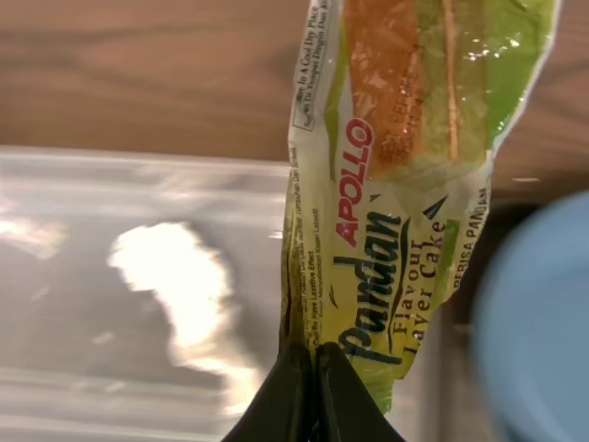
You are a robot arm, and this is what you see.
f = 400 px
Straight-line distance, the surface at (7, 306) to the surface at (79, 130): 13.9 cm.
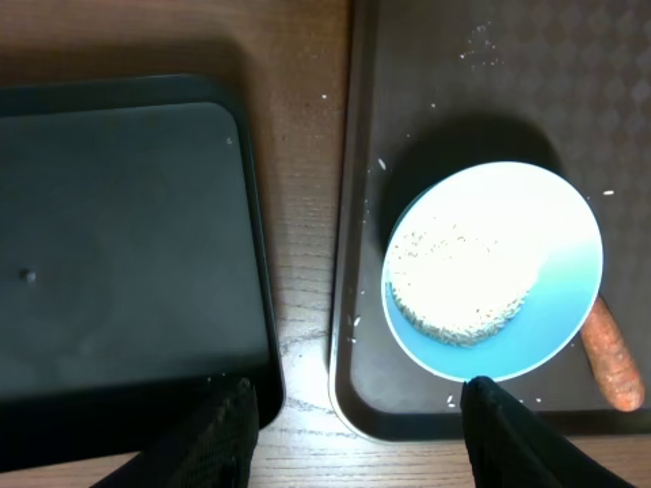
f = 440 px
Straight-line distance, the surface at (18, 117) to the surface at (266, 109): 12.4 cm.
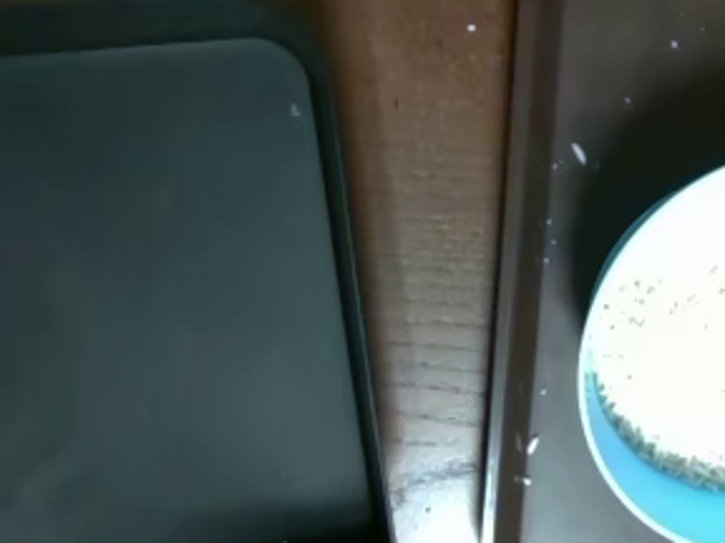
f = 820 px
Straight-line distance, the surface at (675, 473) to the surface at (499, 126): 12.3 cm.
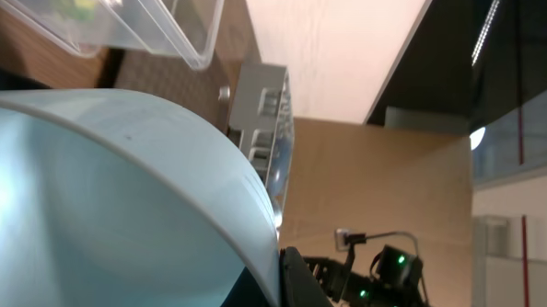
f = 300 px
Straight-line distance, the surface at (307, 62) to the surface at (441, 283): 86.1 cm.
